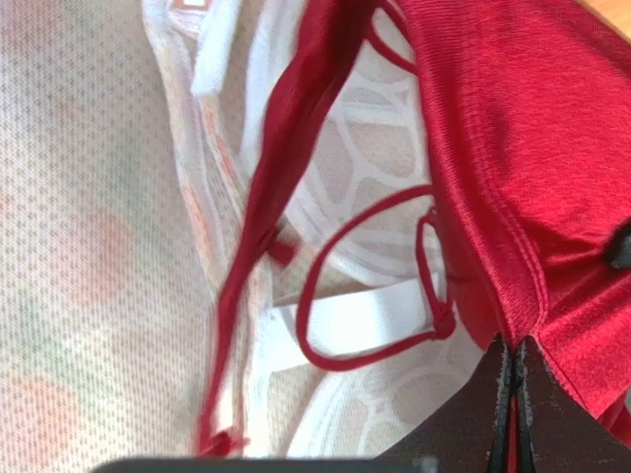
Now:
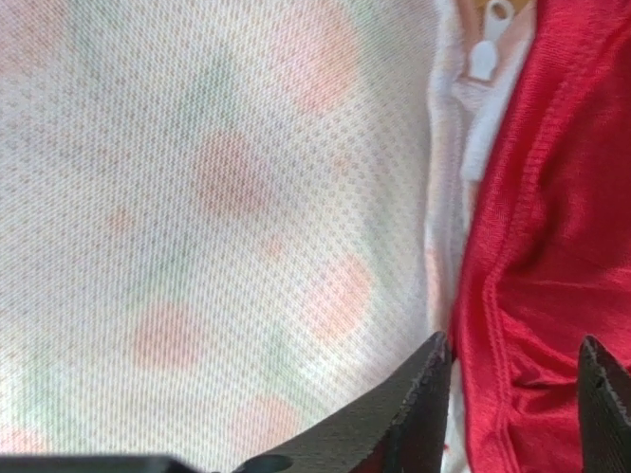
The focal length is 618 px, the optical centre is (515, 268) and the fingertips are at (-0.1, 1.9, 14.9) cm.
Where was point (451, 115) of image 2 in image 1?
[173, 43]
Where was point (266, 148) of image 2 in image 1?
out of view
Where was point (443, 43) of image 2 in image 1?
out of view
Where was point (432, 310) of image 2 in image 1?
[202, 251]
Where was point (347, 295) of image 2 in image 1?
[106, 253]
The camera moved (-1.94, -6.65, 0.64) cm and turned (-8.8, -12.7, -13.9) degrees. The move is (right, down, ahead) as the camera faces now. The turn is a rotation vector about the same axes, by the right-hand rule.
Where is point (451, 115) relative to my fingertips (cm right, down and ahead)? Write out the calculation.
Match in image 1: (173, 43)
Lens distortion: small
With the camera's turn undone = (173, 43) rotated by (8.8, 12.7, 13.9) degrees = (387, -108)
Shift in y = -108 - 115 = -223 px
Pixels from centre = -108 - 268 = -376 px
Depth = (focal length × move down - pixels from centre × move ahead) / shift = (618 × (-6.65) - (-376) × 0.64) / (-223) = (-4109.7 - (-240.64)) / (-223) = -3869.06 / (-223) = 17.4 cm
Right of the camera = (x - centre x) × depth / focal length = (451 - 515) × 17.4 / 618 = -1.8 cm
Down from the camera = (y - centre y) × depth / focal length = (115 - 268) × 17.4 / 618 = -4.3 cm
Offset = (right, down, depth) - fingertips = (-1.8, -4.3, 17.4) - (-0.1, 1.9, 14.9) = (-1.7, -6.2, 2.5) cm
Between the fingers? no
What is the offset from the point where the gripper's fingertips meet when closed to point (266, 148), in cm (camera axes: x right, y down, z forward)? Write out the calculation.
Match in image 1: out of view, so can't triangulate
Estimated depth ≈ 16.2 cm
Right of the camera = (x - centre x) × depth / focal length = (266 - 515) × 16.2 / 618 = -6.5 cm
Down from the camera = (y - centre y) × depth / focal length = (148 - 268) × 16.2 / 618 = -3.1 cm
Offset = (right, down, depth) - fingertips = (-6.5, -3.1, 16.2) - (-0.1, 1.9, 14.9) = (-6.4, -5.0, 1.3) cm
Between the fingers? no
